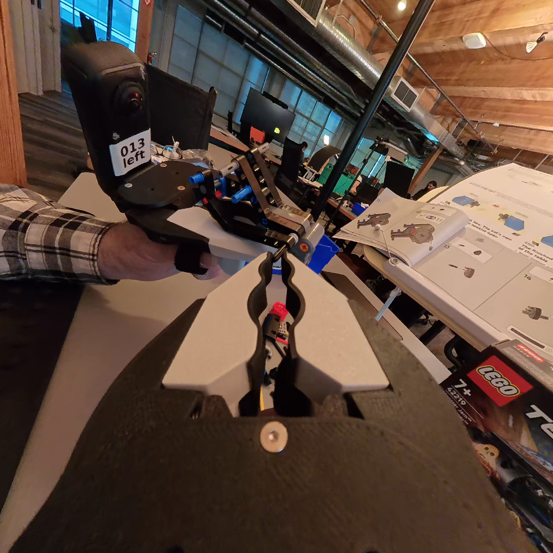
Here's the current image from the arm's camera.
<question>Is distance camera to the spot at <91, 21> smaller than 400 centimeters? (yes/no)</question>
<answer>yes</answer>
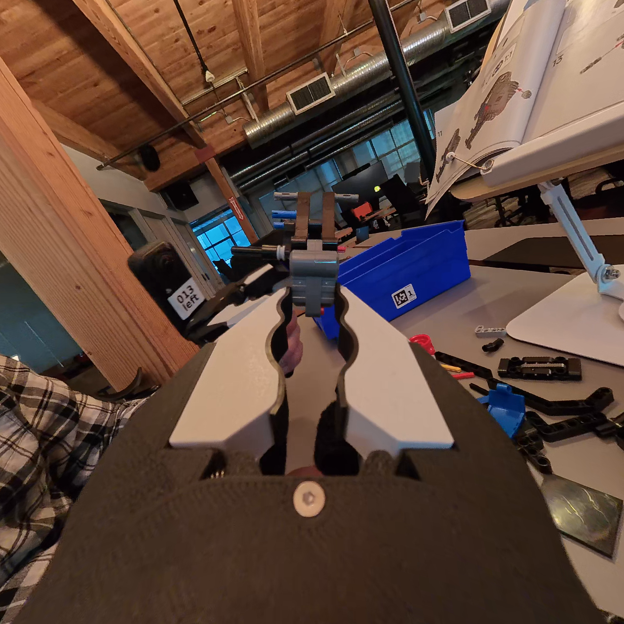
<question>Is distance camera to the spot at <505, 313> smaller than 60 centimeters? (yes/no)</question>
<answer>yes</answer>
